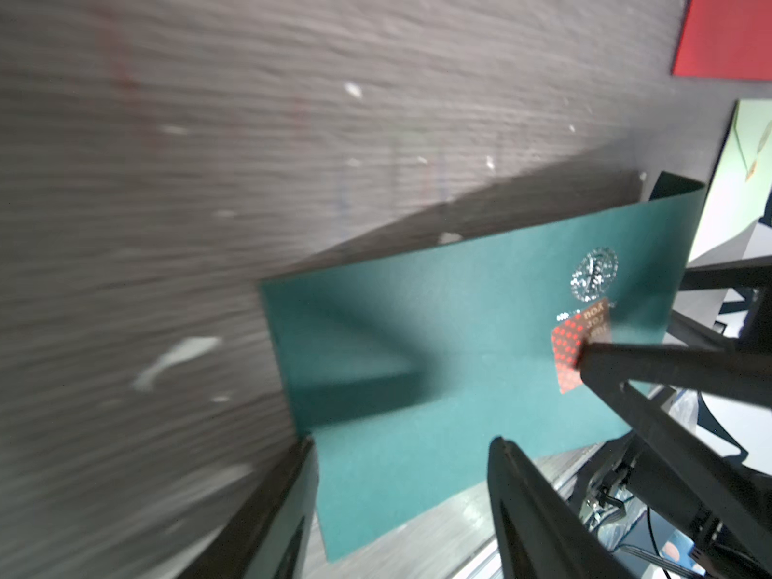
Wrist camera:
Distance from the claw tips to the dark green paper envelope near [411, 338] is estimated at 3.4 centimetres.
Seen from the hand camera, aiming at the red envelope near [740, 37] calls for a shift up.
To reach the red envelope near [740, 37], the hand has to go right.
Depth-wise, along the approach, the red envelope near [740, 37] lies in front of the fingers by 15.2 centimetres.
